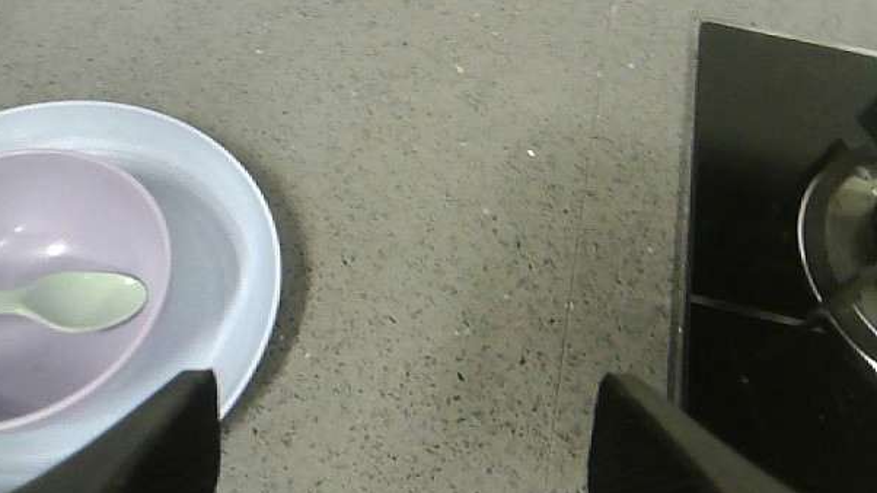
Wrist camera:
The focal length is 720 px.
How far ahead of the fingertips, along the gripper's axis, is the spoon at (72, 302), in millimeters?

Around 209 mm

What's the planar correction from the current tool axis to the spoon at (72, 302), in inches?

Left 6.2 in; down 3.1 in

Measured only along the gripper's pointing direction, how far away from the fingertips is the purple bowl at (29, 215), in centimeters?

Around 24.0 cm

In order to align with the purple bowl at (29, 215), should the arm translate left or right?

Left

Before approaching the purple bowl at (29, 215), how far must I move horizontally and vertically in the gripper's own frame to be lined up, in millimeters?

Left 186 mm; down 45 mm

